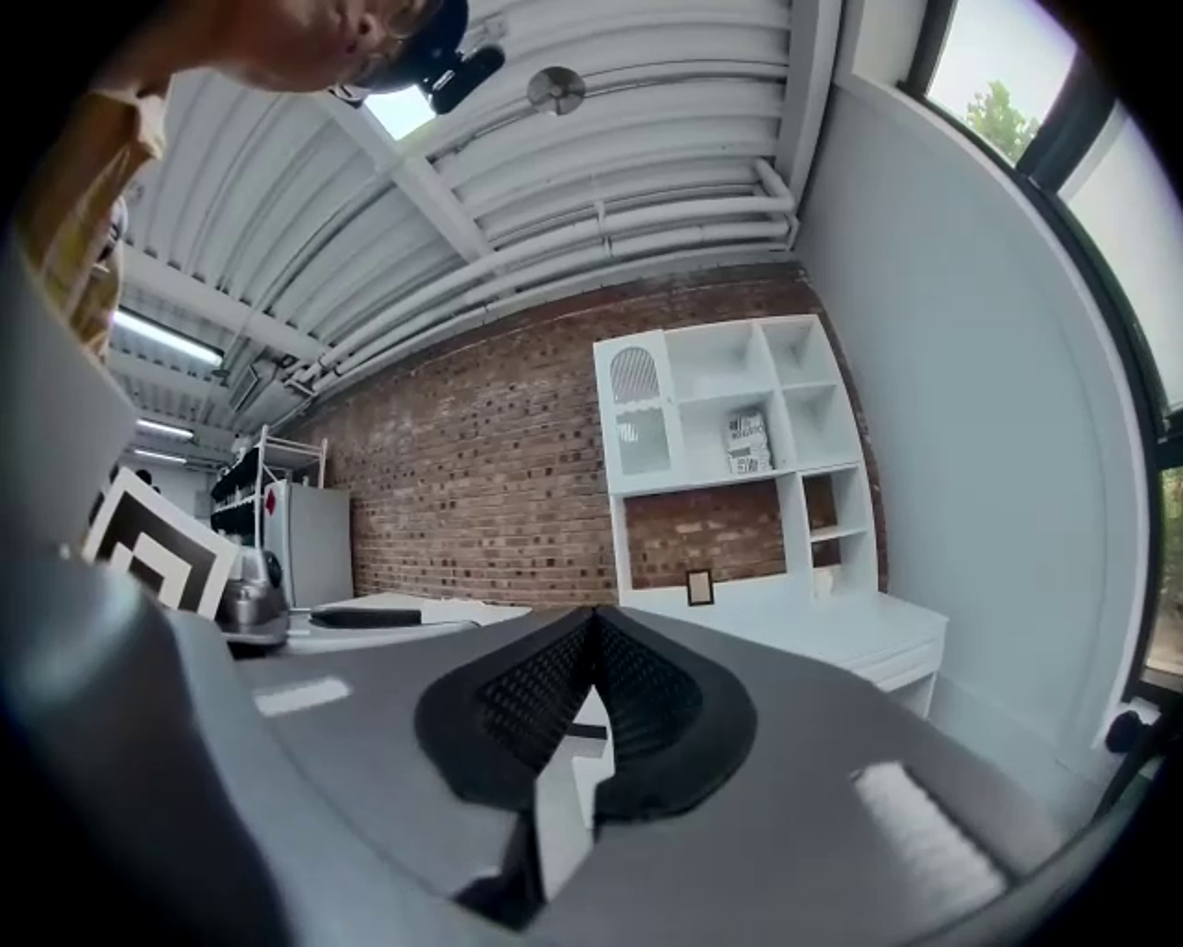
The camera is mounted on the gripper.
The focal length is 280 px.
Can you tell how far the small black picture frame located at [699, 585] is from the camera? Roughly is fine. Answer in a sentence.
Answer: The depth is 109 centimeters.
